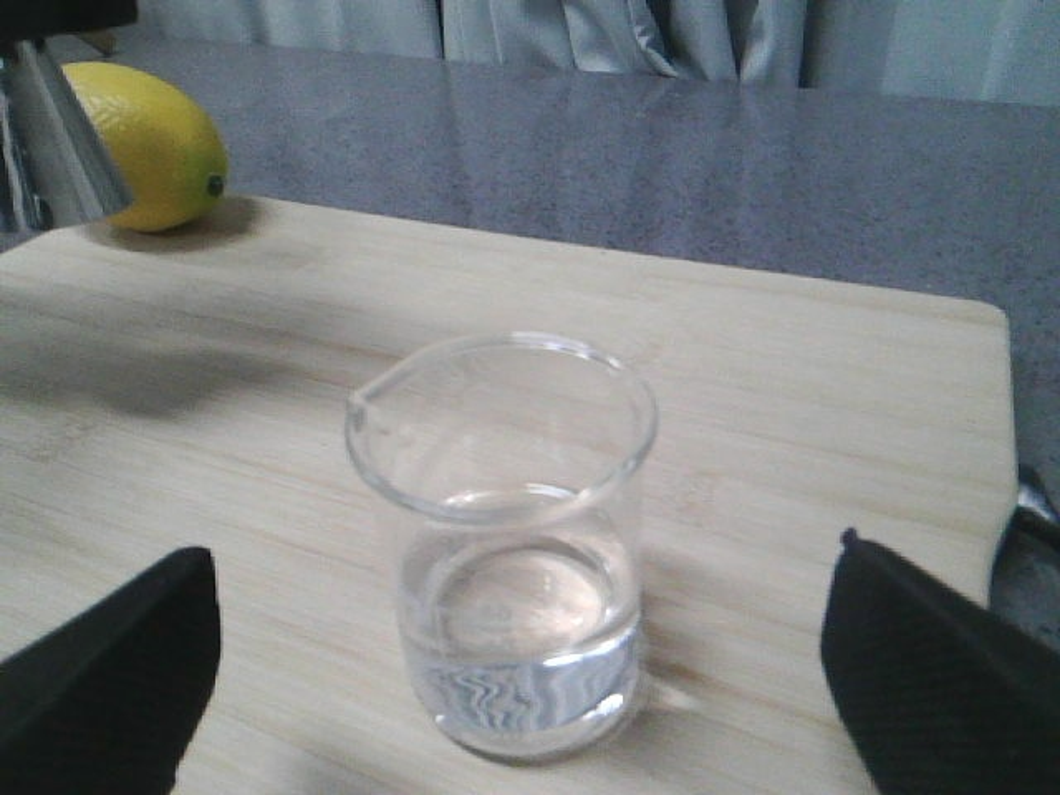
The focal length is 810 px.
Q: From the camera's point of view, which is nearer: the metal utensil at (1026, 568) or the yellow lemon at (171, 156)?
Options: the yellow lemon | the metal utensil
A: the metal utensil
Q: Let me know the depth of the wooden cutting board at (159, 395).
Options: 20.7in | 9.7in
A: 9.7in
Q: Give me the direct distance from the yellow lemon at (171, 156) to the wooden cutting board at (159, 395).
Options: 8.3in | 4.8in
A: 4.8in
